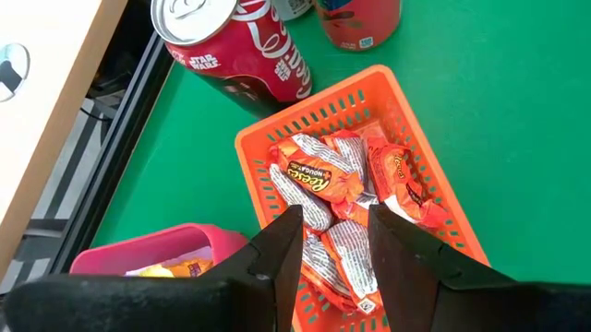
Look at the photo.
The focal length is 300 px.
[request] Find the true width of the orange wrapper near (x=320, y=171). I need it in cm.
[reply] 3.2 centimetres.
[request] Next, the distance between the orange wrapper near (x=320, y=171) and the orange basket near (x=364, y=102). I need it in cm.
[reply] 5.7 centimetres.
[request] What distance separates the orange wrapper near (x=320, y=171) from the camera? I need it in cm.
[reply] 20.9 centimetres.
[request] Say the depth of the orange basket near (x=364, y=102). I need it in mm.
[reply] 211 millimetres.
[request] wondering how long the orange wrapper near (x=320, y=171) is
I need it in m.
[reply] 0.068 metres.
